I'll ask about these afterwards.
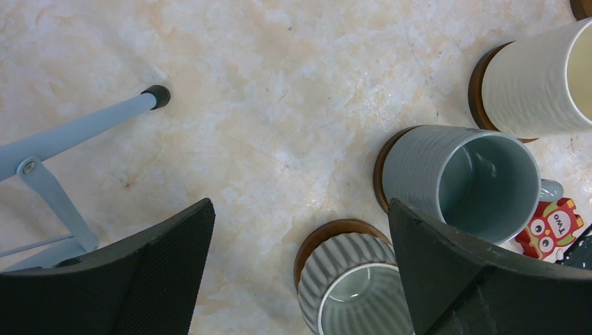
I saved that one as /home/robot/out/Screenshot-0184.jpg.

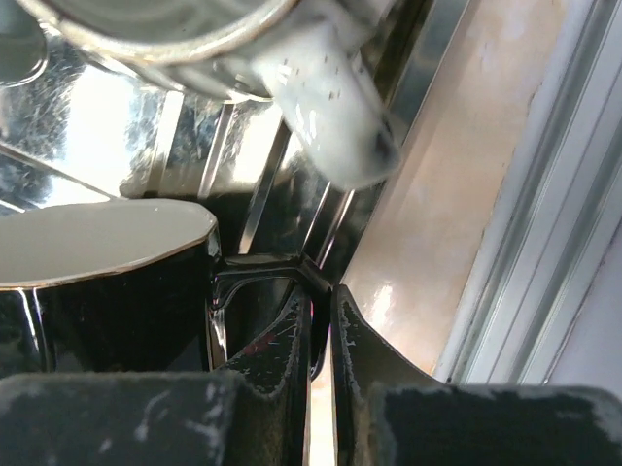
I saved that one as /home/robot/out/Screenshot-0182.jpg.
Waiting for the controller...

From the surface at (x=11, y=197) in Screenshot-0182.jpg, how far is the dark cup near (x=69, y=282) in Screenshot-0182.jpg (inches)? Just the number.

4.6

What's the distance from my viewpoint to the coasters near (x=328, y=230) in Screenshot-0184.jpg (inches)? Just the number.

11.9

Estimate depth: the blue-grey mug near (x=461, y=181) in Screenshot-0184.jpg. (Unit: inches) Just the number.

12.2

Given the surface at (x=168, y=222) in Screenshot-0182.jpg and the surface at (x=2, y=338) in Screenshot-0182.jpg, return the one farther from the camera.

surface at (x=168, y=222) in Screenshot-0182.jpg

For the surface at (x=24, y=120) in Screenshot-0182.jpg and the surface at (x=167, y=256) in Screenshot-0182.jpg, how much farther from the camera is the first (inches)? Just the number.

2.2

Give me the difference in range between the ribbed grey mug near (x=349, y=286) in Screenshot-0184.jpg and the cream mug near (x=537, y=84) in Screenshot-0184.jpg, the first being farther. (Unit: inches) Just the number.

2.0

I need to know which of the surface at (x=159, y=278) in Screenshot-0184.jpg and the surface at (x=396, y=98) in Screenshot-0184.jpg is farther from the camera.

surface at (x=396, y=98) in Screenshot-0184.jpg

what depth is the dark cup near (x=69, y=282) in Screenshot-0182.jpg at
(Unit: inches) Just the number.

4.2

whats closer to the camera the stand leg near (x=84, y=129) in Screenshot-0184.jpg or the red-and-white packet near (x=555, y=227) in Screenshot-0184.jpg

stand leg

